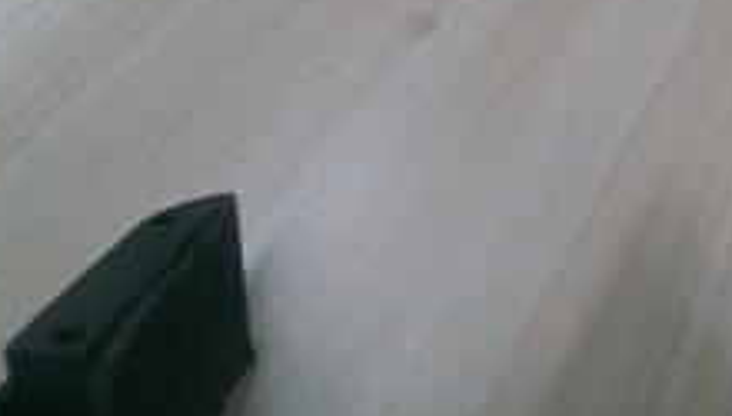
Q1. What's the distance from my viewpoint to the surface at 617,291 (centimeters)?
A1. Estimated at 11.1 centimeters.

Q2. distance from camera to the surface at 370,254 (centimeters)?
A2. 11.3 centimeters or so.

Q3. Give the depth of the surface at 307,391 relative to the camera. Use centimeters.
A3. Somewhere near 10.4 centimeters.

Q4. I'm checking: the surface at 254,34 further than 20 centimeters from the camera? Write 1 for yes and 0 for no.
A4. 0

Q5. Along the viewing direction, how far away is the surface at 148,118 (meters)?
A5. The surface at 148,118 sits about 0.123 meters away.

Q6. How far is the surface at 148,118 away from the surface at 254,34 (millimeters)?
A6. My estimate is 24 millimeters.

